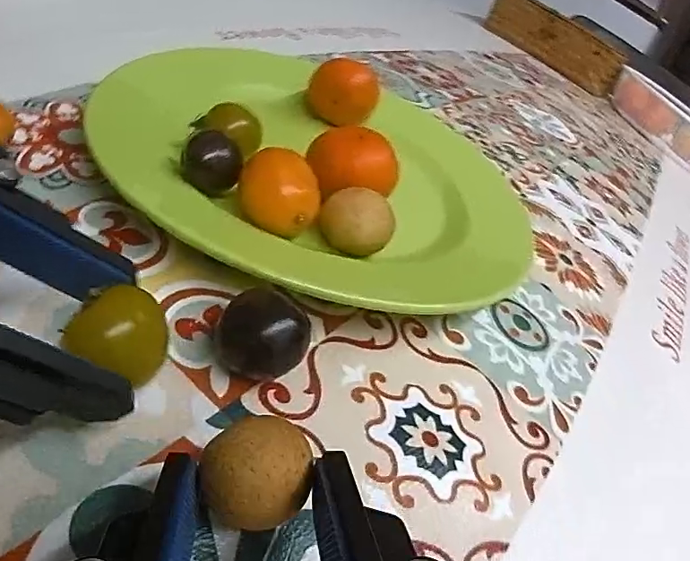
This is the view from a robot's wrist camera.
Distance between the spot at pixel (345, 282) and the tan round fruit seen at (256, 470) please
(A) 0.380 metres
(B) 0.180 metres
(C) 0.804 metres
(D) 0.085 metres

(D)

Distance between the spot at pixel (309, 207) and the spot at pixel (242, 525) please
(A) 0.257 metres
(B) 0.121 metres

(B)

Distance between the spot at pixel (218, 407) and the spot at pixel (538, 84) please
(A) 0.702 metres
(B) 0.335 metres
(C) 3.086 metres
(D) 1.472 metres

(A)

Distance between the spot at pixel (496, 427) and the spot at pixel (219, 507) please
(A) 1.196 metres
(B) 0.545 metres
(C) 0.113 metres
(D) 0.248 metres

(C)

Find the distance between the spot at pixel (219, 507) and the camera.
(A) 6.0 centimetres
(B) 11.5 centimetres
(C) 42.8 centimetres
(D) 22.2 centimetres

(B)

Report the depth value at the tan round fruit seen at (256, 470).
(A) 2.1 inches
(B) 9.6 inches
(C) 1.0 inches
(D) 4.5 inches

(D)

